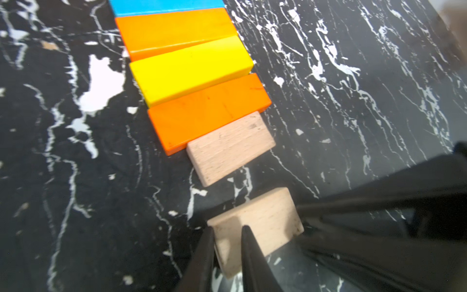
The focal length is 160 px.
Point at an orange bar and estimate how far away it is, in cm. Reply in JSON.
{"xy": [185, 118], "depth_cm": 10.8}
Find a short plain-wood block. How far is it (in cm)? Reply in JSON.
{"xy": [270, 214], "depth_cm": 9.9}
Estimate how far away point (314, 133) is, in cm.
15.7
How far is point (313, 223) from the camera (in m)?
0.103
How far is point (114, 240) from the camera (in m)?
0.092
